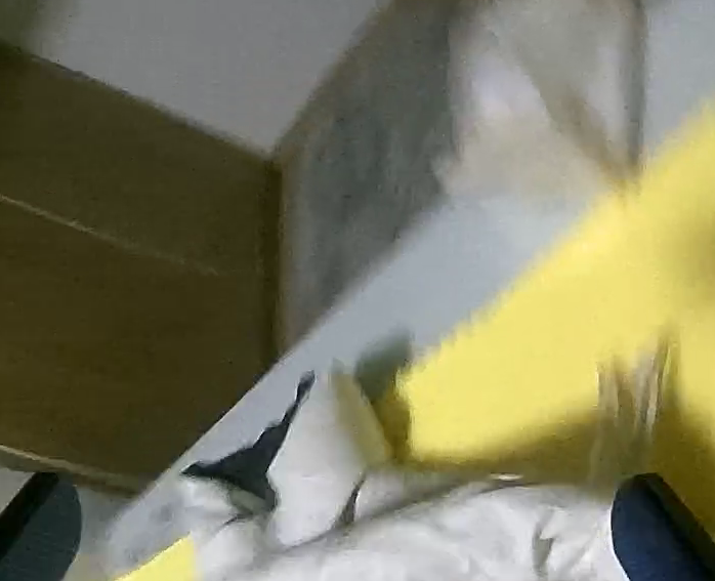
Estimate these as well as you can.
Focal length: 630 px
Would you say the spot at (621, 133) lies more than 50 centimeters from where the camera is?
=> No.
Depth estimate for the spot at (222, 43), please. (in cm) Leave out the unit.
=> 146.4
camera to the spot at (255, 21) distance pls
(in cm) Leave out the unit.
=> 141.5
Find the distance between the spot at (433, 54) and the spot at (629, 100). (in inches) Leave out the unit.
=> 38.2
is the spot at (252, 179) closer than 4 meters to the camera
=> Yes.
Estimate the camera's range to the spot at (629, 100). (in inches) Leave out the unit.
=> 10.3
